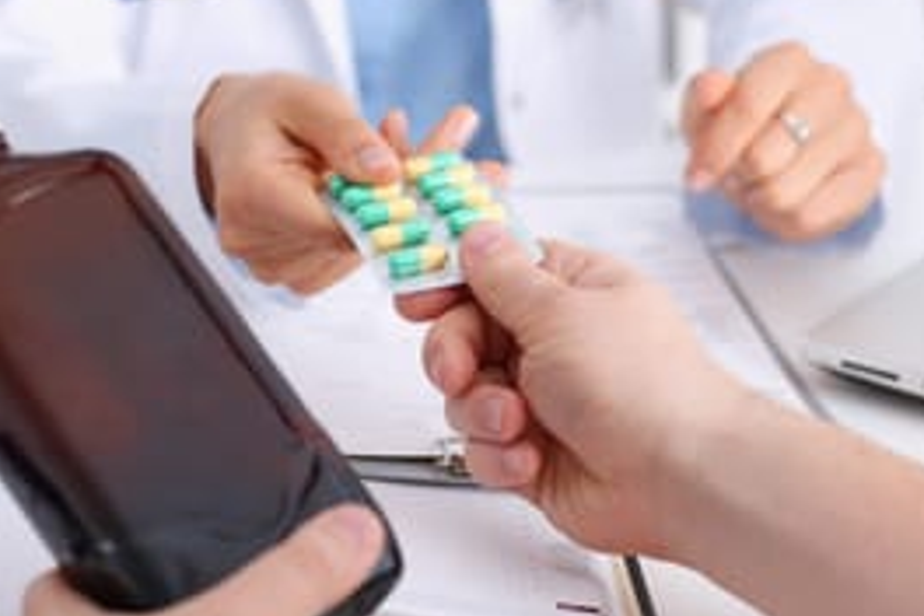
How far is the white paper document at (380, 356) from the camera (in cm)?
84.6
